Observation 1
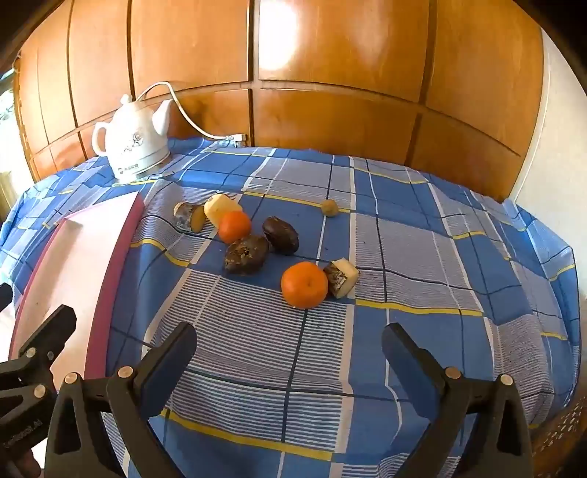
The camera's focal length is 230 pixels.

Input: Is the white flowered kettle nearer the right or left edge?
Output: left
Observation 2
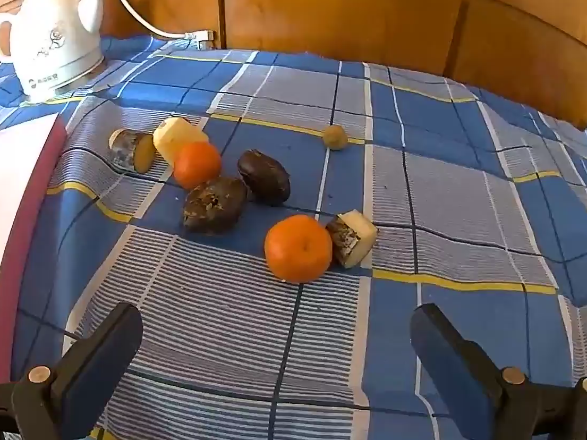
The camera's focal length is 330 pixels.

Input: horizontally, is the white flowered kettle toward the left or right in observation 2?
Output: left
